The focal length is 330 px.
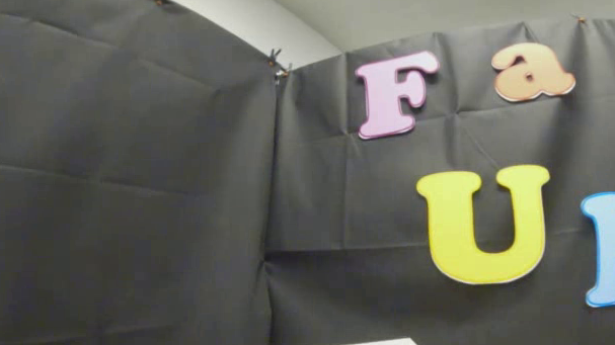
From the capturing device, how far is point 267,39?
2.547 metres

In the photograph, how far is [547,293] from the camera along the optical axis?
55.5 cm

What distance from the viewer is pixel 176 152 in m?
0.921

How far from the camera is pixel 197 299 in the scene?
823 millimetres

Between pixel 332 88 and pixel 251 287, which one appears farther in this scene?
pixel 332 88

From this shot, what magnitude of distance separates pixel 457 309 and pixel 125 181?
3.086 ft

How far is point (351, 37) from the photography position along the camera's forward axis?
317.7 centimetres

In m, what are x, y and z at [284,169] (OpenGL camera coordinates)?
(-0.088, 0.014, -1.216)

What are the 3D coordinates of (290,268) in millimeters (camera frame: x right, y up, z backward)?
(-61, -355, -1014)

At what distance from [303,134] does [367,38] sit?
97.55 inches

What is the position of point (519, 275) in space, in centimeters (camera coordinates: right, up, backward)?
(49.9, -26.3, -60.6)

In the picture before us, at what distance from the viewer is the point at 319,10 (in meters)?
2.880

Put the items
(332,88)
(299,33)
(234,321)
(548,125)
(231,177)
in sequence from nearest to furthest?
(548,125) → (234,321) → (231,177) → (332,88) → (299,33)

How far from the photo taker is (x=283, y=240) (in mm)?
1079

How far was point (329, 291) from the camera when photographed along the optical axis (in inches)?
35.39

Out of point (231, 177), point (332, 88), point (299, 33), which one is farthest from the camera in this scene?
point (299, 33)

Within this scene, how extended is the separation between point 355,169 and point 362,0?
249.2 centimetres

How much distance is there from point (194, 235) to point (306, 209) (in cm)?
38.4

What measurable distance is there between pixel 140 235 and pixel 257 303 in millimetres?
473

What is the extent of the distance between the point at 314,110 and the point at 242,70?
0.365 metres

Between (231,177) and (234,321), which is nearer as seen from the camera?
(234,321)

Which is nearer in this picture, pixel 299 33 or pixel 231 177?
pixel 231 177

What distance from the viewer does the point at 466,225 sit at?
73.3cm
